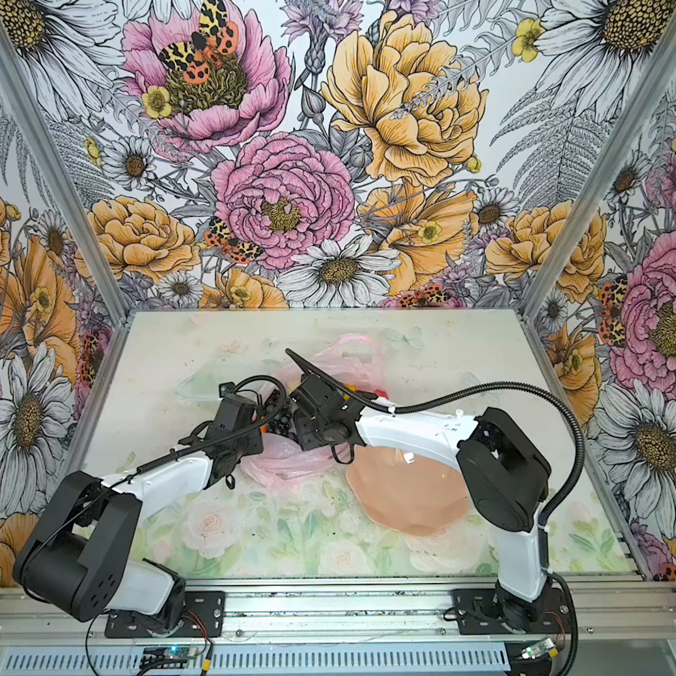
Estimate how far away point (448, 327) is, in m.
1.219
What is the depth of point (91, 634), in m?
0.728
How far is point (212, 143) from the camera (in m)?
0.912
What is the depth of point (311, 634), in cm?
74.4
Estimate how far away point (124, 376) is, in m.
1.112
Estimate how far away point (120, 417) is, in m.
1.022
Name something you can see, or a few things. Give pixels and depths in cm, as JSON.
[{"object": "aluminium front rail frame", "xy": [274, 619], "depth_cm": 76.3}]
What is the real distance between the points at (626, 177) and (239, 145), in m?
0.820
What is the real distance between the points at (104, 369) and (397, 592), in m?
0.908
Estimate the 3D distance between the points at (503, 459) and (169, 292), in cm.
99.0
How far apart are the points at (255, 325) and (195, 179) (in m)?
0.411
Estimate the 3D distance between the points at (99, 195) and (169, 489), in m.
0.764
